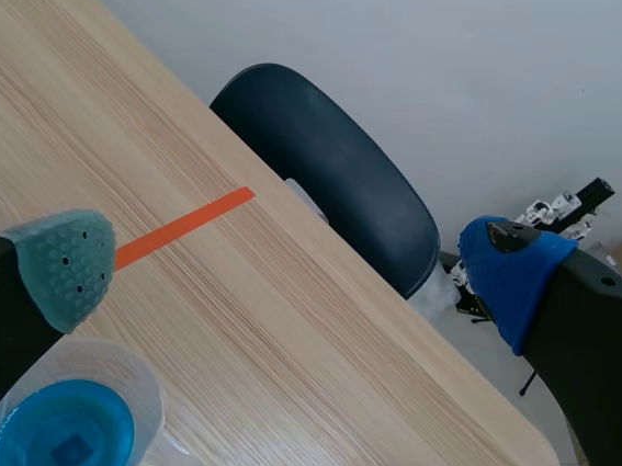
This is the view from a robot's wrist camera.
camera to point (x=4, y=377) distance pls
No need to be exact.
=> 8 centimeters
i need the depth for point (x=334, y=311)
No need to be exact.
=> 51 centimeters
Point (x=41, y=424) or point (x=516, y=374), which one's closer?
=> Point (x=41, y=424)
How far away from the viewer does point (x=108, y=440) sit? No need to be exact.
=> 31 centimeters
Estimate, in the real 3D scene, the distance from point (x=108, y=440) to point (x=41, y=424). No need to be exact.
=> 4 centimeters
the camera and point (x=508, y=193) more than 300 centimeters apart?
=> No
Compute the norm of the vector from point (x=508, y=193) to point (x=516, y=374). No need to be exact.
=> 93 centimeters
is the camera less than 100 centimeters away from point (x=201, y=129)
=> Yes
